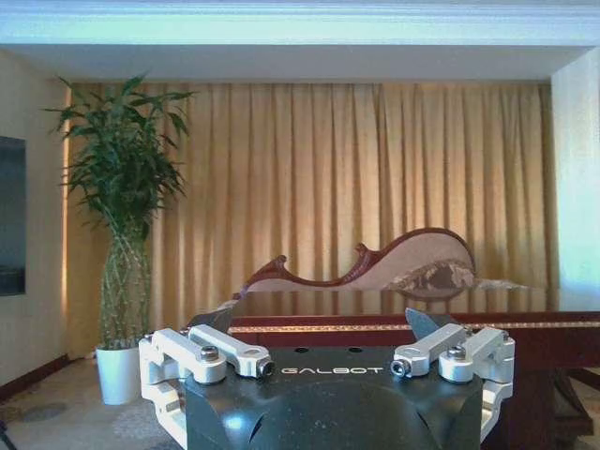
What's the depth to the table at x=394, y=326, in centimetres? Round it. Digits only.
99
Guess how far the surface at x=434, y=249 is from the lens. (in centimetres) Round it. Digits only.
256
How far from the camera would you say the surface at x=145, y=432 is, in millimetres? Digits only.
1954
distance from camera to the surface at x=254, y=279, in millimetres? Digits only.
2575
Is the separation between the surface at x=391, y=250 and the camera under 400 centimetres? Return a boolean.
True
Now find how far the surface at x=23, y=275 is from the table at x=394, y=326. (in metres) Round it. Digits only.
2.29
